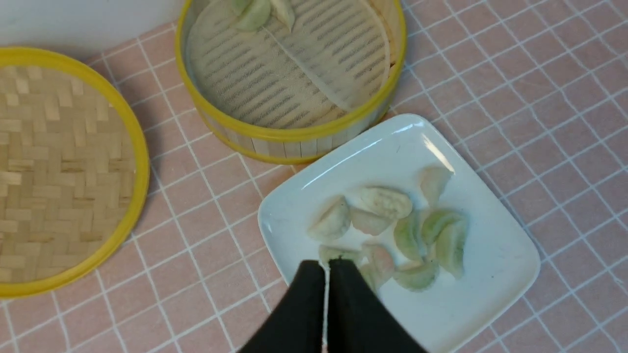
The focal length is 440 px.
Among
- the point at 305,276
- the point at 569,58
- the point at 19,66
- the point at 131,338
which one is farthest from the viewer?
the point at 569,58

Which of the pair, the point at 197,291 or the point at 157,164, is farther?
the point at 157,164

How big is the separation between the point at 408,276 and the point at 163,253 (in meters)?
0.262

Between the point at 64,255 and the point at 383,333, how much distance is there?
0.486m

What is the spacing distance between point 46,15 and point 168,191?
238 mm

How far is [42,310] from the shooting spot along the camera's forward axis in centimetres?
46.0

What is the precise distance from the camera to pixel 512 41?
58.0cm

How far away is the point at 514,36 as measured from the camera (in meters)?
0.583

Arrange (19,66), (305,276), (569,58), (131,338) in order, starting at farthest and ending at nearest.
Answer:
1. (569,58)
2. (19,66)
3. (131,338)
4. (305,276)

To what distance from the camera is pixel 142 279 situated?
0.472 m

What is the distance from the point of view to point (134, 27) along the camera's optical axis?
1.861 ft

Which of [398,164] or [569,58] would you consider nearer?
[398,164]

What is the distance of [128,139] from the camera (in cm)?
49.6

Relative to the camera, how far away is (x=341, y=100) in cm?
50.3

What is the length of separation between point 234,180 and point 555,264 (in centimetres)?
36.2

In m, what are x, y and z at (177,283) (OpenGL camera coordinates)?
(-0.146, -0.107, -0.469)

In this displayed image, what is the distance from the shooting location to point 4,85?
485mm

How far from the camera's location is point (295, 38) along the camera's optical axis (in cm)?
54.6

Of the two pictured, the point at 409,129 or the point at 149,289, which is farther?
the point at 409,129

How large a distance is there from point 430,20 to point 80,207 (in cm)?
48.9

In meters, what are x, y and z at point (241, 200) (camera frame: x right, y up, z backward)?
(-0.085, -0.020, -0.502)

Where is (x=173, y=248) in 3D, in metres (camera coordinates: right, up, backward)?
(-0.155, -0.072, -0.483)

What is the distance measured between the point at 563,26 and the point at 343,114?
33.5cm
